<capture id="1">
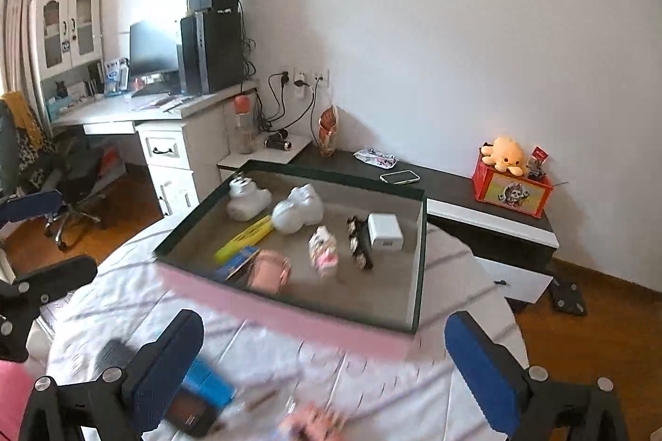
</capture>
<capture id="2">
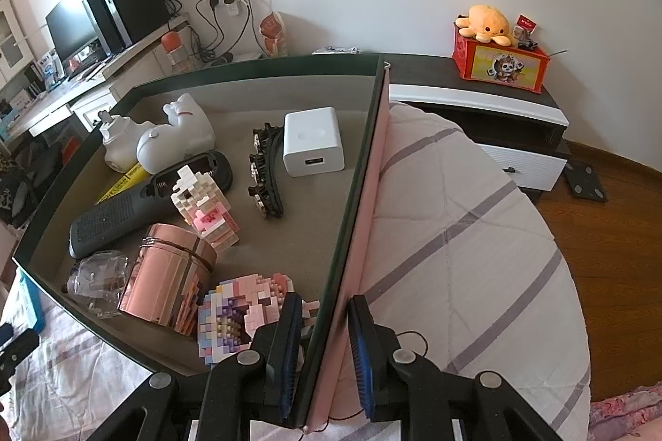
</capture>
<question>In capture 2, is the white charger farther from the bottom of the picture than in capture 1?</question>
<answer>yes</answer>
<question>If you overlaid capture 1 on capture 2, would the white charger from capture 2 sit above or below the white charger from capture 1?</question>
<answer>above</answer>
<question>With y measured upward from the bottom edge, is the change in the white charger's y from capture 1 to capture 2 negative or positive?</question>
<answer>positive</answer>
